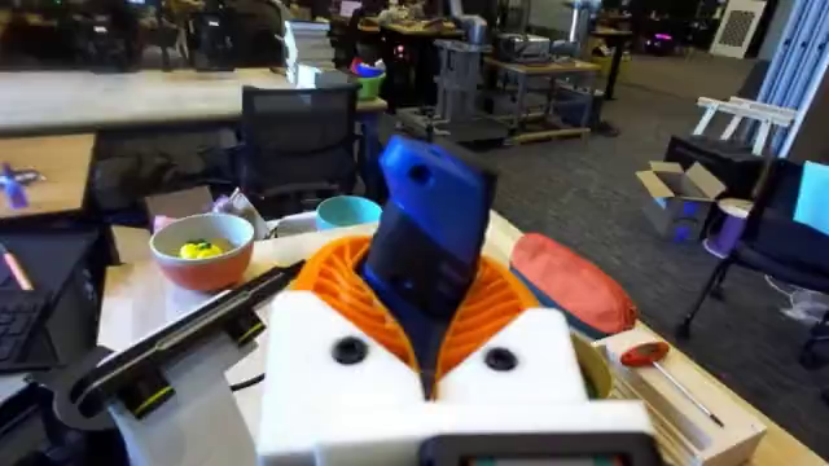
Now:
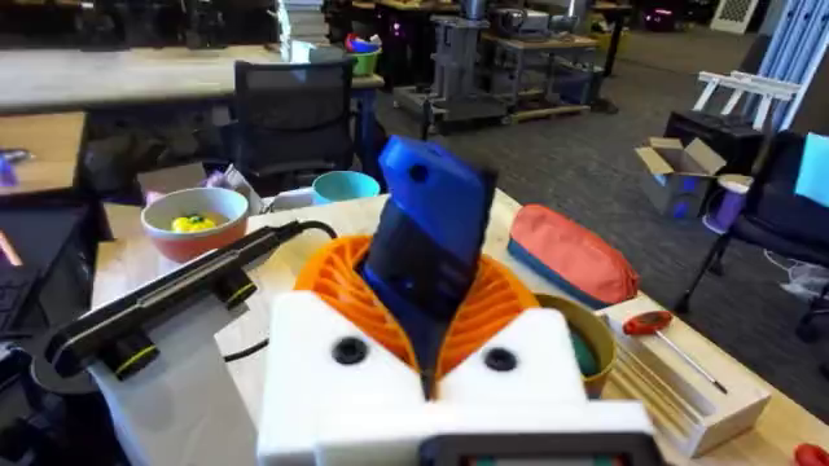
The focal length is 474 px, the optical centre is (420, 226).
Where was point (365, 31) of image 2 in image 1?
[370, 53]
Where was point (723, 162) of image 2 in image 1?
[723, 186]
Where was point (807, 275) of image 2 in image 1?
[808, 300]
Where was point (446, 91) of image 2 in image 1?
[448, 113]
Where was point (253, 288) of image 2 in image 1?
[262, 327]
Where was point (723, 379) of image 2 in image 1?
[719, 413]
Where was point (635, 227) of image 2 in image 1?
[636, 250]
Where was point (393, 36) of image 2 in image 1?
[397, 59]
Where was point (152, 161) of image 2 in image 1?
[158, 180]
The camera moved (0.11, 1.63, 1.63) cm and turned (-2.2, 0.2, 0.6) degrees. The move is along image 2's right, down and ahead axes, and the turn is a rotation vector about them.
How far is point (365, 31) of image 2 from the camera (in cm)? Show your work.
Match in image 1: (370, 53)
Lens distortion: small
Without the rotation = (370, 53) rotated by (2.2, -0.2, -0.6) degrees = (366, 33)
Parallax in y = 33 - 31 = 2 px, too small to triangulate
Estimated depth ≈ 413.7 cm
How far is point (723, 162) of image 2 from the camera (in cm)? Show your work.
Match in image 1: (723, 186)
Lens distortion: small
Without the rotation = (723, 186) rotated by (2.2, -0.2, -0.6) degrees = (721, 165)
Parallax in y = 165 - 162 = 3 px, too small to triangulate
Estimated depth ≈ 286.1 cm
